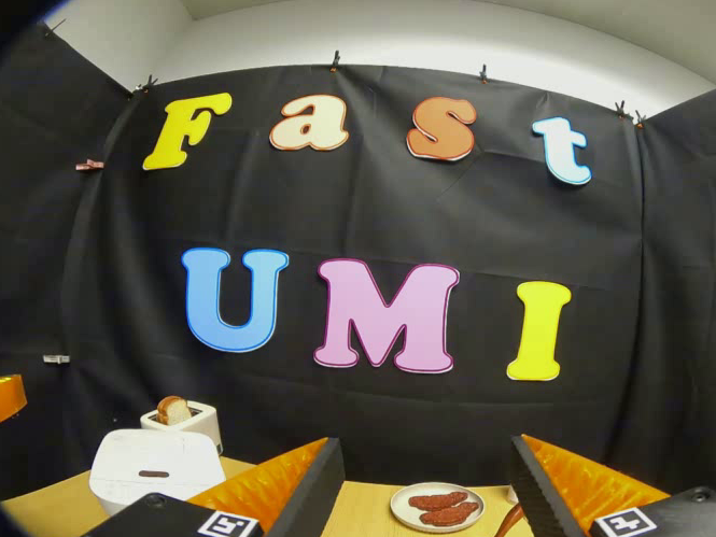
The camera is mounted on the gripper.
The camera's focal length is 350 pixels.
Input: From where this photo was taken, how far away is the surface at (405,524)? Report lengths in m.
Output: about 0.50 m
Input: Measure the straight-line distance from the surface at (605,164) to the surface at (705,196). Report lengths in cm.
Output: about 38 cm
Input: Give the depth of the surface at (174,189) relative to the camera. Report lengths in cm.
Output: about 94 cm
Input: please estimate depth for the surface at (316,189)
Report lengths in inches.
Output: about 36 in
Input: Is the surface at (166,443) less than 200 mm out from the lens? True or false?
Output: false
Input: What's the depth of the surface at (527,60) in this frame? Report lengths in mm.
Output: about 993 mm
